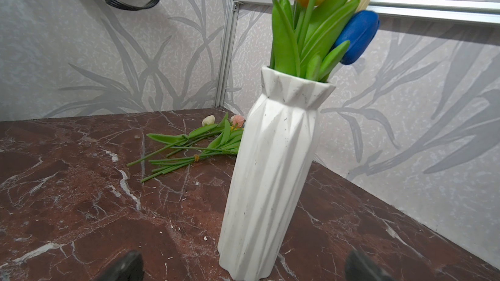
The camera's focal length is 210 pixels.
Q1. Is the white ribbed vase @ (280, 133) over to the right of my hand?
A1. Yes

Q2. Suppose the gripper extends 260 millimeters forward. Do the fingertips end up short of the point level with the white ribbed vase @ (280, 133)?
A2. No

